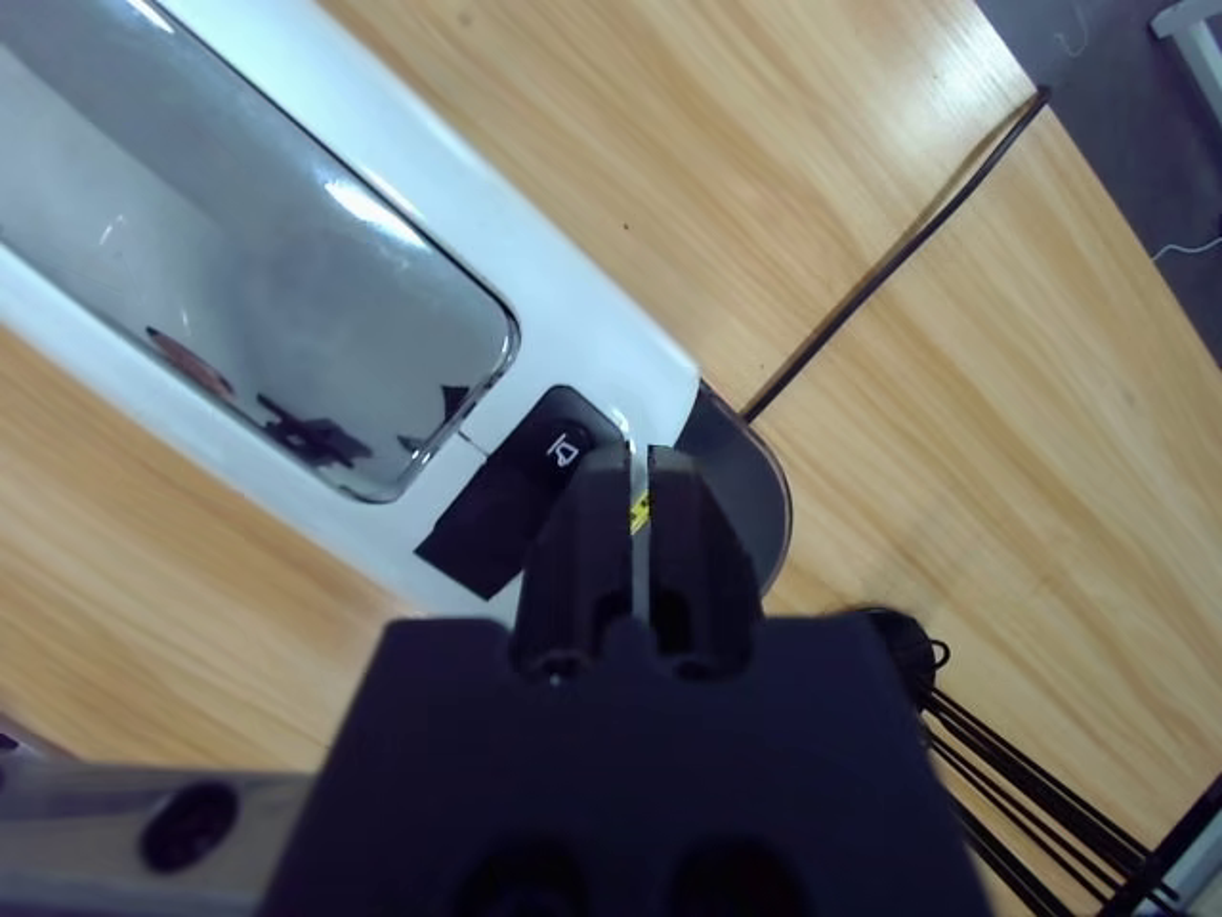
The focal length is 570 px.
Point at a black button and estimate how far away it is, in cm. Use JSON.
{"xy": [482, 539], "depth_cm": 11.8}
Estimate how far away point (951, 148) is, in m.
0.340
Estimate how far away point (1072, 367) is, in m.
0.387
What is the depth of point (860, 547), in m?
0.386
